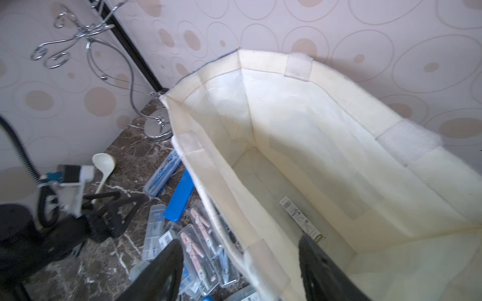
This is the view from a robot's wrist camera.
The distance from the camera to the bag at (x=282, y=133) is 360 mm.
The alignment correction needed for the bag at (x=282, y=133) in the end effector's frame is 87 mm to the right and 44 mm down.
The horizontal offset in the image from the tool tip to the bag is 87 mm to the right.
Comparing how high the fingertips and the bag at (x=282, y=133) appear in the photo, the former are lower.
